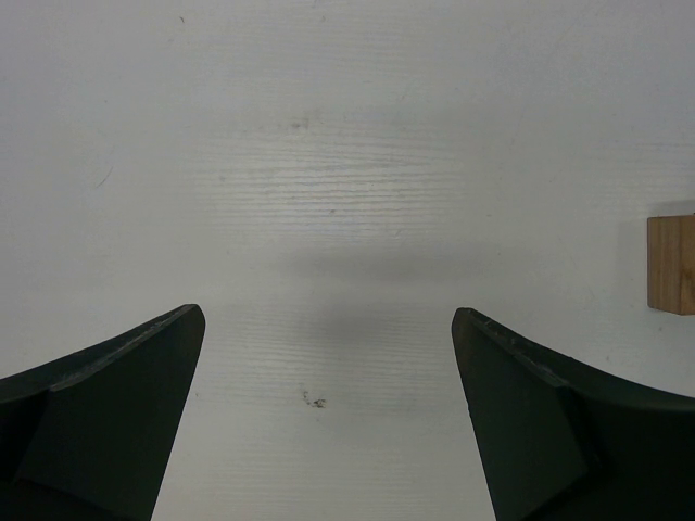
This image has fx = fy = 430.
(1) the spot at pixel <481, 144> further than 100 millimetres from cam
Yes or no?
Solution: yes
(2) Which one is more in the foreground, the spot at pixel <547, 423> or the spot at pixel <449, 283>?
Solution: spot at pixel <547, 423>
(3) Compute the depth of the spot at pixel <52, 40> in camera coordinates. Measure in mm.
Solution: 277
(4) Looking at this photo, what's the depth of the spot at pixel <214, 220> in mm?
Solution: 282
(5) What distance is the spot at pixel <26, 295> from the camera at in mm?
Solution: 291
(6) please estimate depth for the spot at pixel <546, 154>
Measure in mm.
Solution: 272
